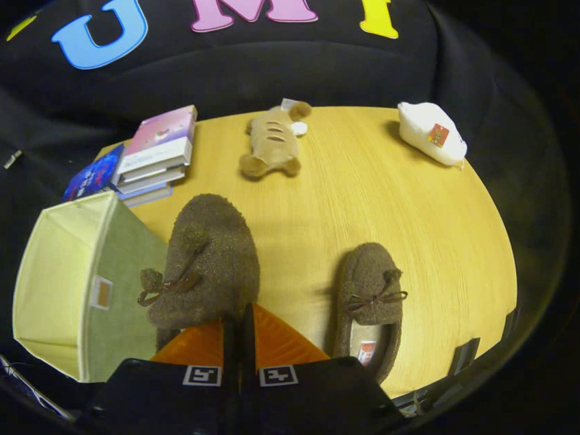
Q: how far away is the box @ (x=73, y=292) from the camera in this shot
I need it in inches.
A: About 10.0 inches.
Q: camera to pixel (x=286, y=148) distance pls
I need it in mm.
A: Close to 422 millimeters.
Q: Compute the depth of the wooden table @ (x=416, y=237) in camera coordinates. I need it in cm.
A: About 35.3 centimeters from the camera.
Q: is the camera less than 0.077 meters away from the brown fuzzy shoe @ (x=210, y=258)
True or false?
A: false
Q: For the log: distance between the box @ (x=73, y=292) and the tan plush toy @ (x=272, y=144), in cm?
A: It comes to 52.4 centimeters.
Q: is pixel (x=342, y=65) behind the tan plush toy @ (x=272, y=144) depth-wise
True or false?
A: true
